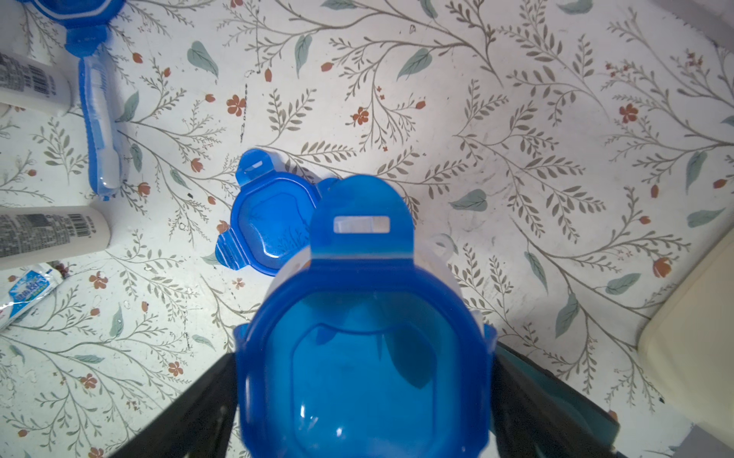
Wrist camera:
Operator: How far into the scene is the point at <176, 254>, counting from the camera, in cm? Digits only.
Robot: 23.7
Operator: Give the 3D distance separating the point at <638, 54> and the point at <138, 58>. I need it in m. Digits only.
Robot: 0.422
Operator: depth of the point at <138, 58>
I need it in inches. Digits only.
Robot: 8.7
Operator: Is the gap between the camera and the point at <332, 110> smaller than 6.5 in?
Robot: No.
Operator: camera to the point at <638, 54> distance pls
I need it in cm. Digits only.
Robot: 21.0
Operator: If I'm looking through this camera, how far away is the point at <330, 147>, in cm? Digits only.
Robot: 22.4
